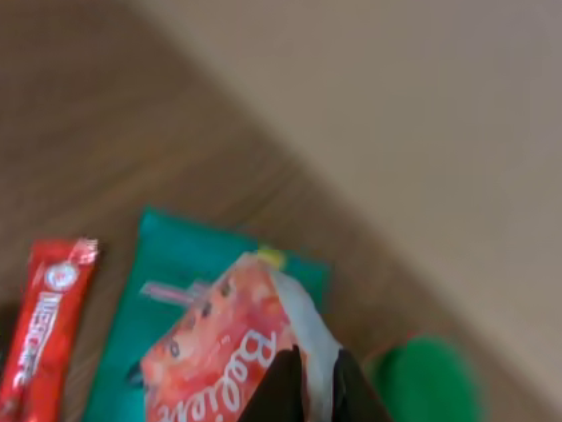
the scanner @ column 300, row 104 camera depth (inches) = Not in view.
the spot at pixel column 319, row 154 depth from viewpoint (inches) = 15.8
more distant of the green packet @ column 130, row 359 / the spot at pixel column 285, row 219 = spot at pixel column 285, row 219
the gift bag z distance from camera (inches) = No gift bag visible.
